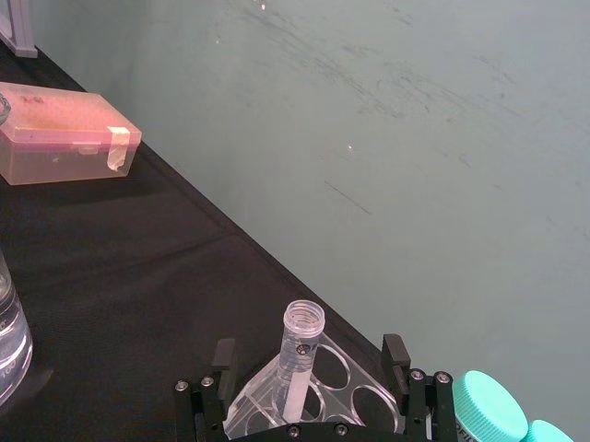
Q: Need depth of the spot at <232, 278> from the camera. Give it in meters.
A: roughly 0.340 meters
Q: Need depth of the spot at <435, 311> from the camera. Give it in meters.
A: roughly 0.689 meters
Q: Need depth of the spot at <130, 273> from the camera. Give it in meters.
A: roughly 0.289 meters
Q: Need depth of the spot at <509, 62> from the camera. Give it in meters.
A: roughly 0.549 meters
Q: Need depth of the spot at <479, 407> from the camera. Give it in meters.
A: roughly 0.164 meters
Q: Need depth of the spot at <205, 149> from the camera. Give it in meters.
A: roughly 0.885 meters
